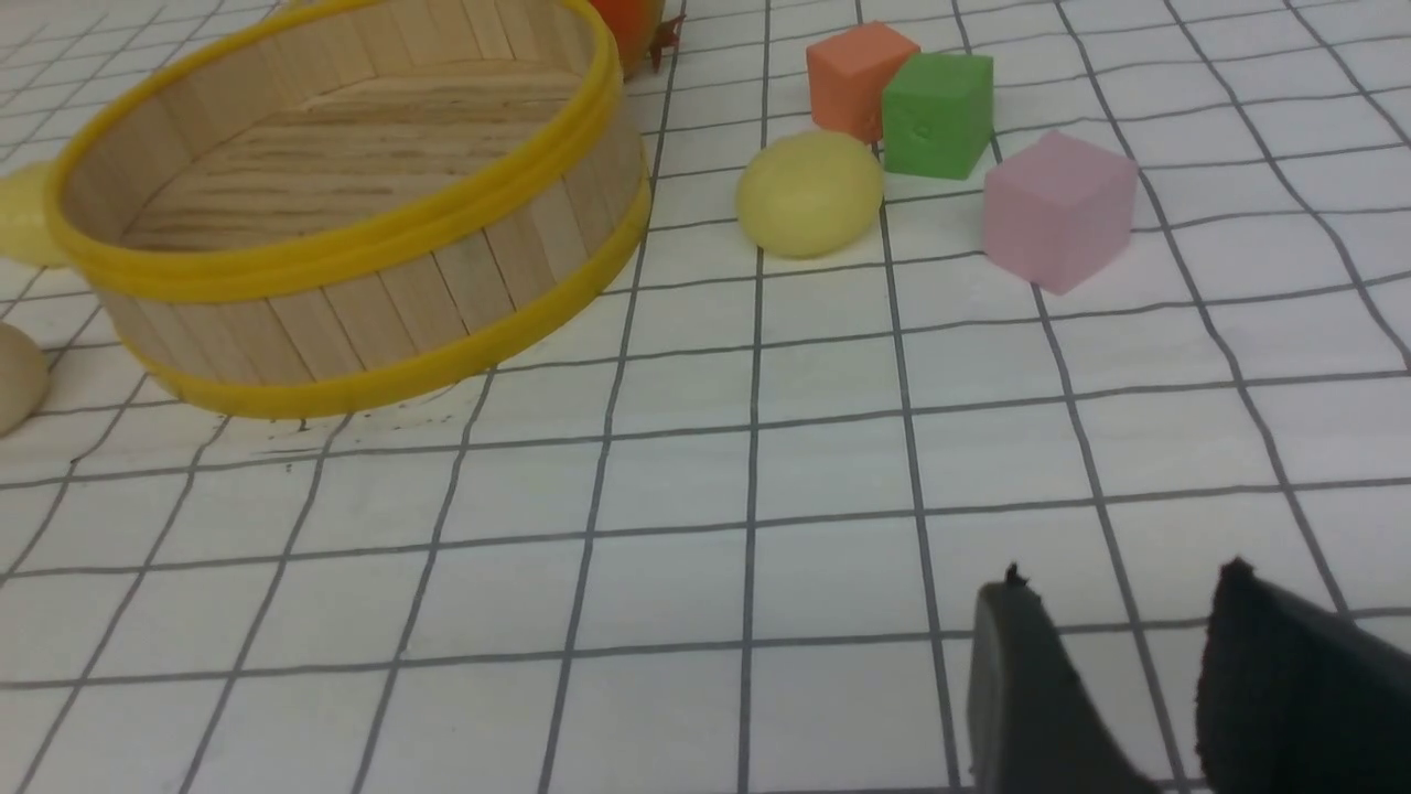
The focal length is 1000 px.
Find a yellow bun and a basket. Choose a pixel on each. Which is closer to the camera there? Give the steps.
Yellow bun: pixel (810, 193), depth ≈ 36.2 cm
Basket: pixel (364, 308), depth ≈ 32.7 cm
Comparison: 32.7 < 36.2
Closer: basket
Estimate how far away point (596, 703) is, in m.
0.26
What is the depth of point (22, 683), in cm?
30.4
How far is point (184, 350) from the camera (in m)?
0.35
